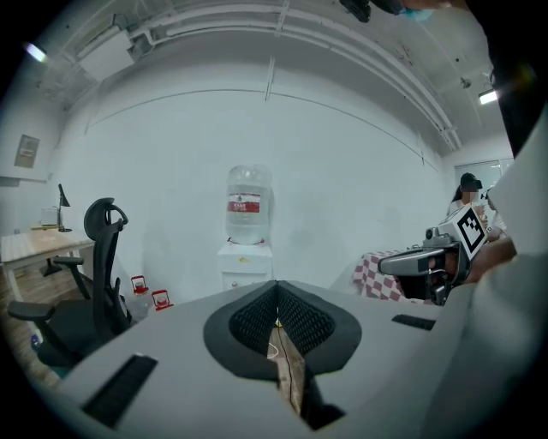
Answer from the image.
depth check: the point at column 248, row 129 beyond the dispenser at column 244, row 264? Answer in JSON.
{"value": true}
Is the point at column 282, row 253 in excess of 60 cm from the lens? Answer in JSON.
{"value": true}
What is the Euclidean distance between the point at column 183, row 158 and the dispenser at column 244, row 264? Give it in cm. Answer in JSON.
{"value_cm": 76.2}
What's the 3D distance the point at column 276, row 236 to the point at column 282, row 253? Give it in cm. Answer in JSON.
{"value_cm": 12.4}
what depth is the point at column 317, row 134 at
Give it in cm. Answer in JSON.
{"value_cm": 74.0}
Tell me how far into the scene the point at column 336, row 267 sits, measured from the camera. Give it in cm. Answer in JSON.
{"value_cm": 87.7}
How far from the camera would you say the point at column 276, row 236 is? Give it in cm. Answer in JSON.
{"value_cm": 80.6}
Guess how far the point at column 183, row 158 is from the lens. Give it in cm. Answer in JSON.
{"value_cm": 68.8}
